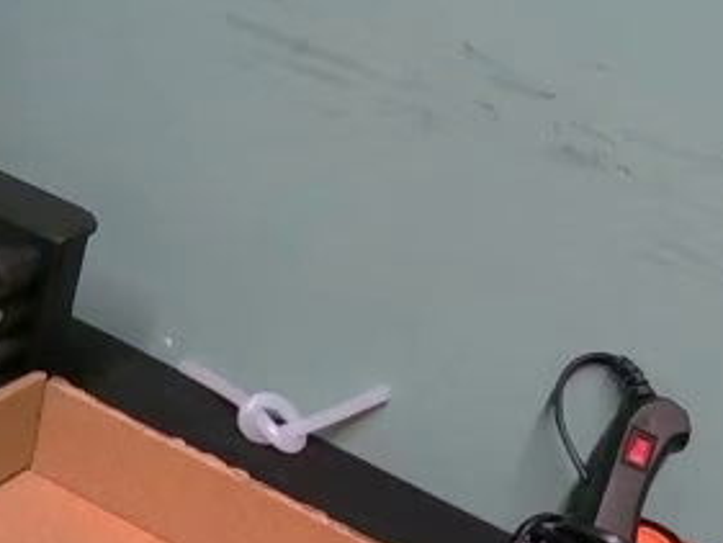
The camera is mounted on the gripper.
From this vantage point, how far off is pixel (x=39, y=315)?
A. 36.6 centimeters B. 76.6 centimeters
A. 36.6 centimeters
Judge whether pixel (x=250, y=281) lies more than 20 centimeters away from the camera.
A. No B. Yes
B. Yes
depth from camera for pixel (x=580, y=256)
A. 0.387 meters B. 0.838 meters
A. 0.387 meters
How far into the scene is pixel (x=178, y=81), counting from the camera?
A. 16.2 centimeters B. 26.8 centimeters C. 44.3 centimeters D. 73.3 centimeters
C. 44.3 centimeters
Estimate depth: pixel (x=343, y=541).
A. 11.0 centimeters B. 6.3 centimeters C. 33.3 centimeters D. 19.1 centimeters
C. 33.3 centimeters
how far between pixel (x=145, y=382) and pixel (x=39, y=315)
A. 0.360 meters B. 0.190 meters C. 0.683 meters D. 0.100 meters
D. 0.100 meters
